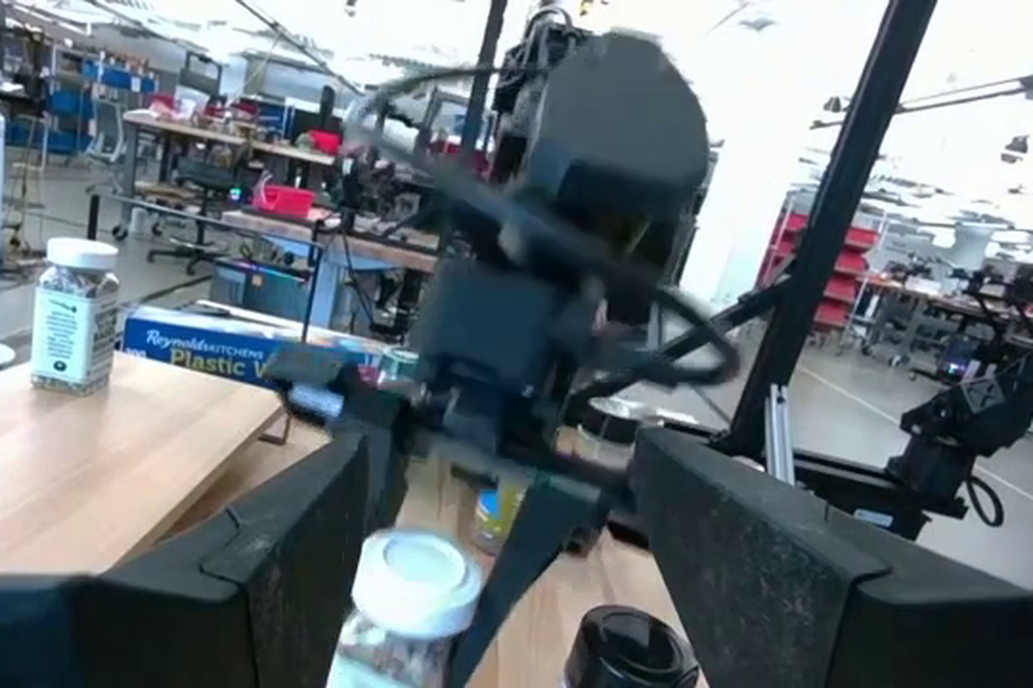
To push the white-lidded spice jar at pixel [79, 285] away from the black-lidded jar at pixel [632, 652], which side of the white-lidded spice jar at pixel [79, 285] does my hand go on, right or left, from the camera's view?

right

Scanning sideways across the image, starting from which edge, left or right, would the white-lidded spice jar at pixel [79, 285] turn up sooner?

left

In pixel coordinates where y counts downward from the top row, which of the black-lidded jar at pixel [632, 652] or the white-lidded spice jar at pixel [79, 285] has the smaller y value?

the white-lidded spice jar

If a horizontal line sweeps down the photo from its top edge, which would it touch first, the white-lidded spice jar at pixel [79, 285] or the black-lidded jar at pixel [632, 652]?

the white-lidded spice jar

